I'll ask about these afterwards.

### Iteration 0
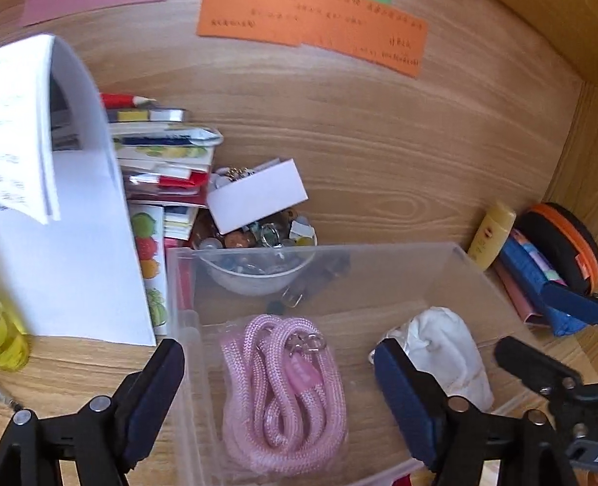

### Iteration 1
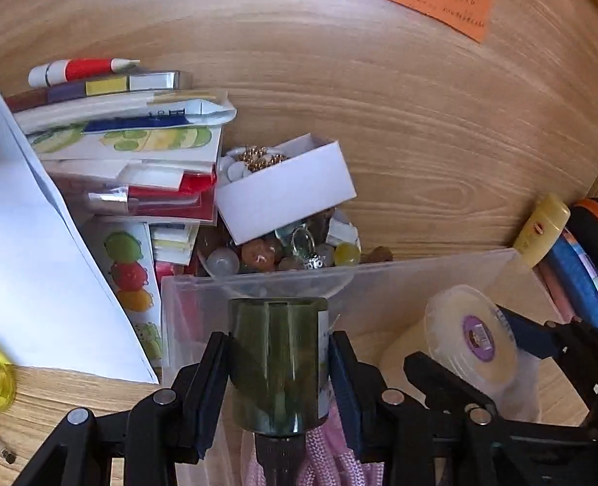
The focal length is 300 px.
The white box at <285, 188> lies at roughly 15.3 centimeters from the camera.
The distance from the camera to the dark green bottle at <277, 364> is 9.9 centimeters.
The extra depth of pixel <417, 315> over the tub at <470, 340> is 7.9 centimeters.
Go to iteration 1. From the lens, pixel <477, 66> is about 18.0 centimeters away.
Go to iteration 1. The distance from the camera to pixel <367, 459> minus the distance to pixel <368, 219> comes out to -20.9 centimeters.
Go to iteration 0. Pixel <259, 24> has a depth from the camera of 20.2 centimeters.
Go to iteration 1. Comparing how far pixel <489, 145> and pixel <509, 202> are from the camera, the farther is pixel <509, 202>.
